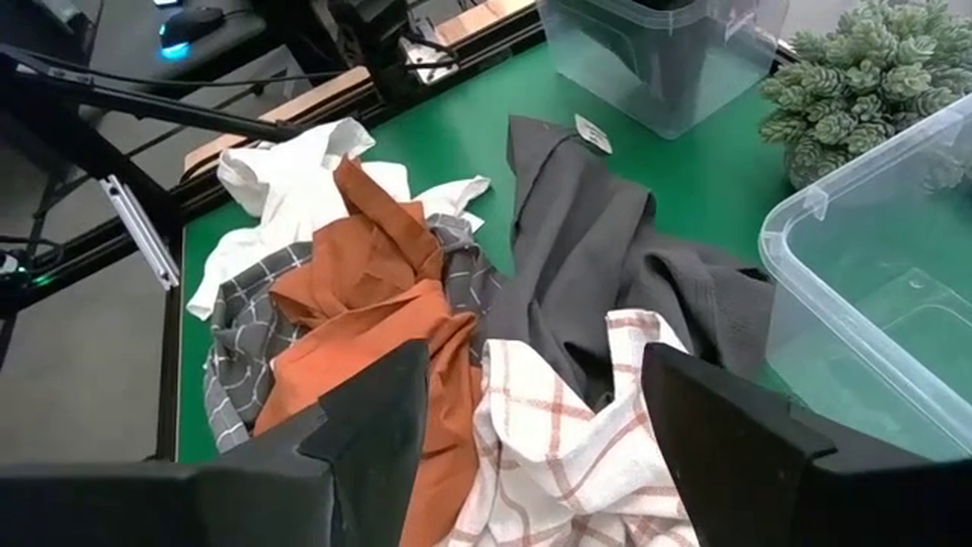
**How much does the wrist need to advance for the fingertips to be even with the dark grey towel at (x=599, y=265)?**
27.8 cm or so.

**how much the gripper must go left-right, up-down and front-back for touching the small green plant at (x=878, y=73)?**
Shift 25.0 cm right, 6.7 cm up and 26.1 cm forward.

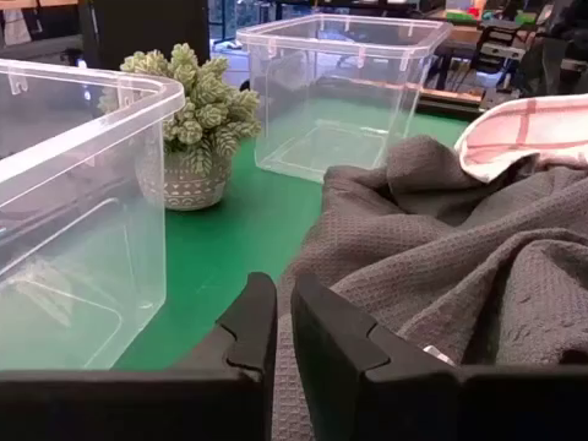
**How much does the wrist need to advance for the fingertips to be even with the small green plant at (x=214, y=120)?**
23.1 cm or so.

